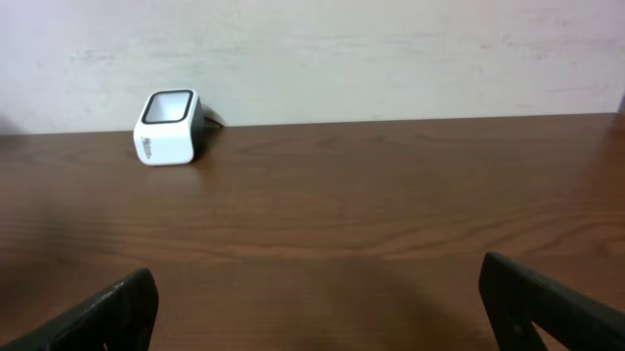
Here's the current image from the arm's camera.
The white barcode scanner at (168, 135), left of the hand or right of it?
left
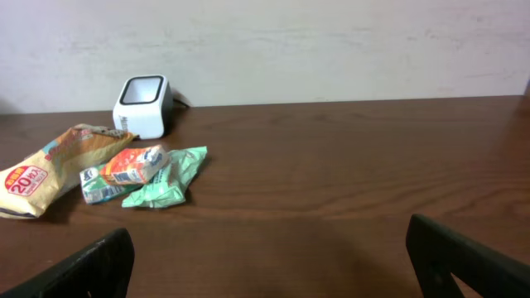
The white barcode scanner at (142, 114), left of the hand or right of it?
left
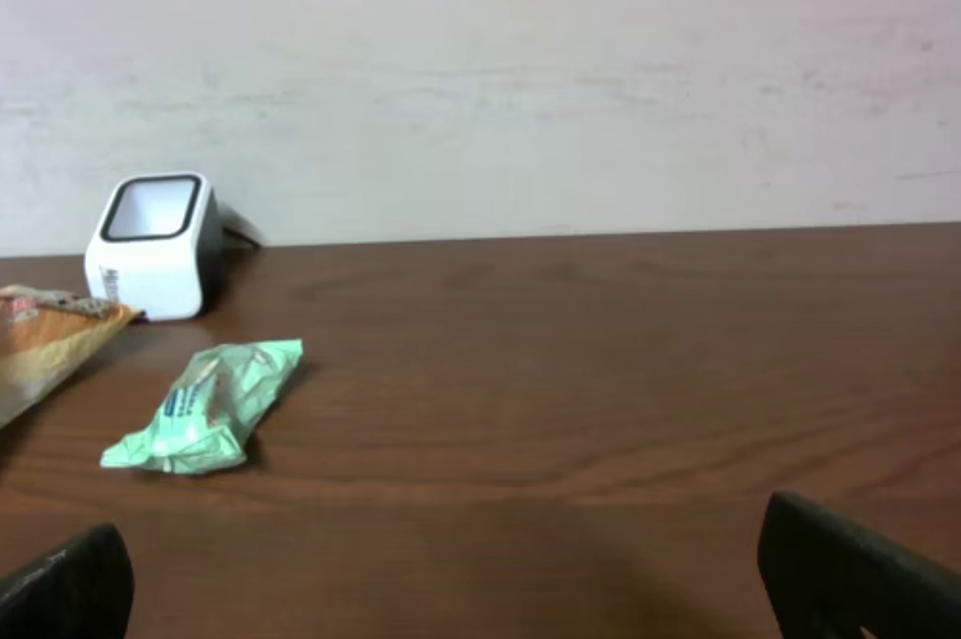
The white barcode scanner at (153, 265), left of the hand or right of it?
left
